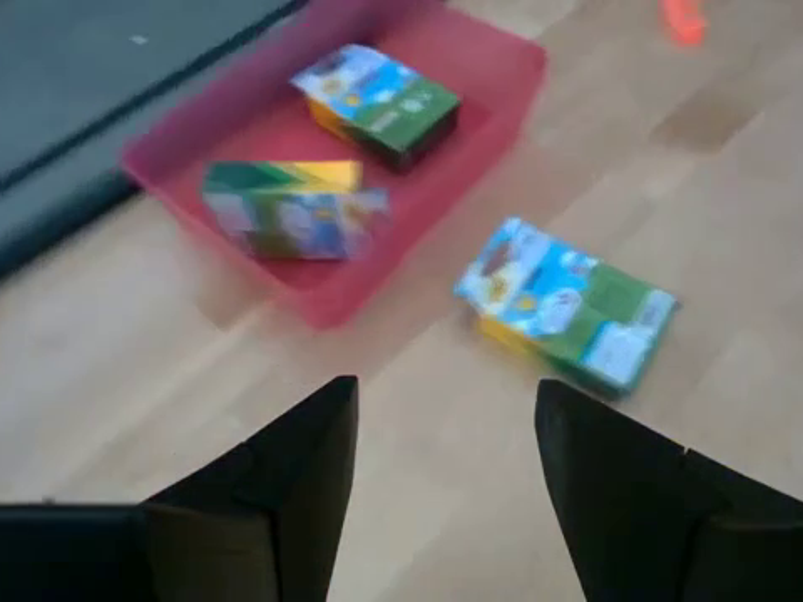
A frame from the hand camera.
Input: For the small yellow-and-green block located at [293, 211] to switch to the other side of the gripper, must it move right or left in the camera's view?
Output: Right.
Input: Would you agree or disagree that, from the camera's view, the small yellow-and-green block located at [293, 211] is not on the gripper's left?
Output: Disagree.
